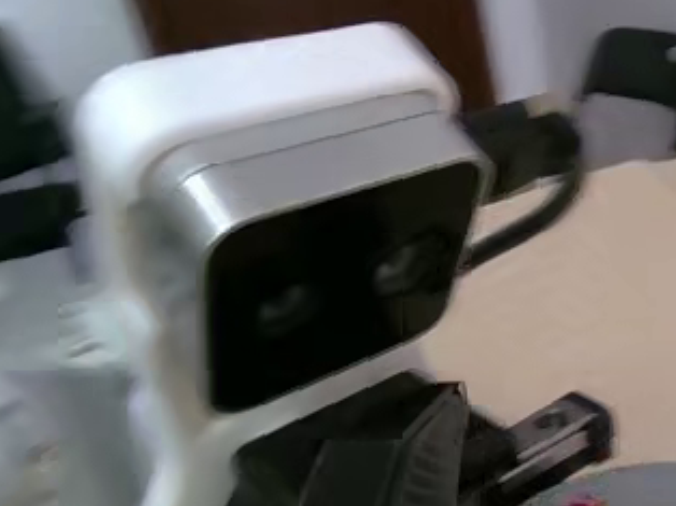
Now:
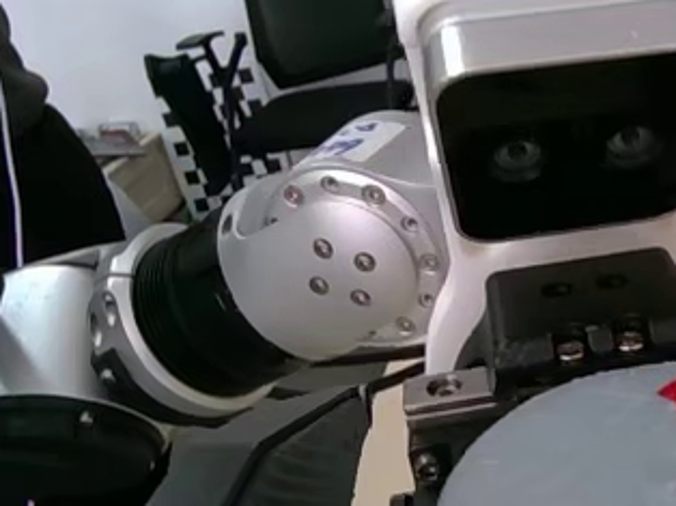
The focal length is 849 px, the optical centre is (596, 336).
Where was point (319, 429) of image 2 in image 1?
on the gripper
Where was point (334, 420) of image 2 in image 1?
on the gripper
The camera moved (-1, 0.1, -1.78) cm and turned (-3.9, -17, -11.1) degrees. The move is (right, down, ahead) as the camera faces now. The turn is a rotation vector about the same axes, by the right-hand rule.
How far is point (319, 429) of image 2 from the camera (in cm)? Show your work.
In image 1: it moves with the camera, so can't triangulate
Depth by eye ≈ 8.5 cm
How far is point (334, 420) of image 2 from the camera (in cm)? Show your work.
In image 1: it moves with the camera, so can't triangulate
Depth by eye ≈ 8.8 cm
